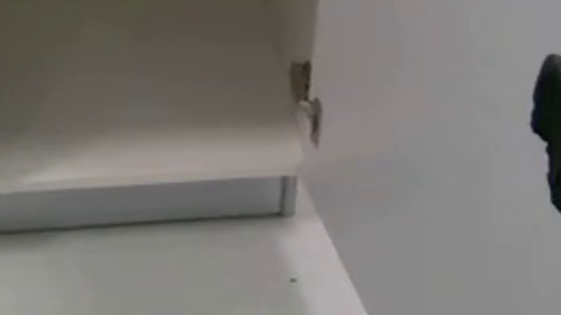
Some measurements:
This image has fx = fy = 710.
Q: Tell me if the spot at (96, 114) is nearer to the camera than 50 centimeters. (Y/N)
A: N
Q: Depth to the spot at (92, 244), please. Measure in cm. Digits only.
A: 89.4
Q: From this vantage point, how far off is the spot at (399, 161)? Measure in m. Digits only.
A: 0.585
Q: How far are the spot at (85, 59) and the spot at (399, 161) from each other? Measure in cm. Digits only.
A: 50.3
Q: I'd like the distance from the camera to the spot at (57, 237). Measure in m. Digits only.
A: 0.896
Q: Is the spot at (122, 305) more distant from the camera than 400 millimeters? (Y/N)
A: Y
